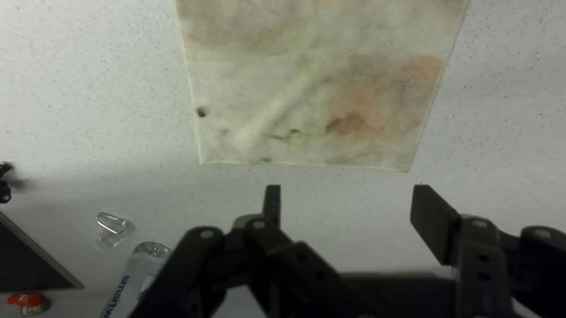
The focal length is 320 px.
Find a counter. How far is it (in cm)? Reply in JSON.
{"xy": [102, 101], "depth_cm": 41.6}
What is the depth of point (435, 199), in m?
0.14
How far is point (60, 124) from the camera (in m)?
0.45
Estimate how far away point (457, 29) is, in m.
0.33
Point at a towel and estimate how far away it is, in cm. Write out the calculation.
Pixel: (314, 84)
Edge pixels: (189, 85), (438, 85)
Span in the image = 438 - 189 = 249 px
Actual span ≈ 29.0 cm
Distance from the camera = focal length * actual span / span in the image = 320 * 29.0 / 249 = 37.3 cm
